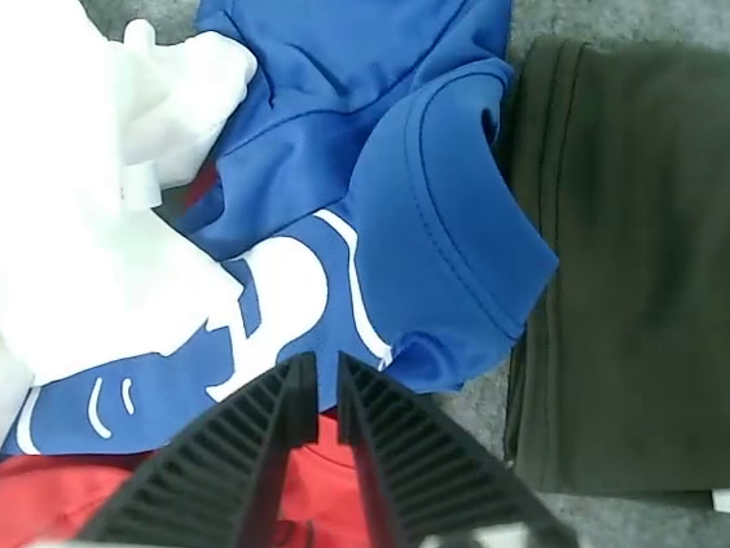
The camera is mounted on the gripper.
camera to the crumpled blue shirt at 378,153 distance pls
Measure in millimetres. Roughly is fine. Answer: 173
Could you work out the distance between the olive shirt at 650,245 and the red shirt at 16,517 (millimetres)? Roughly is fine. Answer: 230
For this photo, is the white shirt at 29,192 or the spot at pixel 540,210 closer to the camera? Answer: white shirt at 29,192
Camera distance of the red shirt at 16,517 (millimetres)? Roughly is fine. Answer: 181
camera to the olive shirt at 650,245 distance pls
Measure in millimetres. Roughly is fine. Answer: 211
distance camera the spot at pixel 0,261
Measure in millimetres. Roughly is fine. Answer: 169
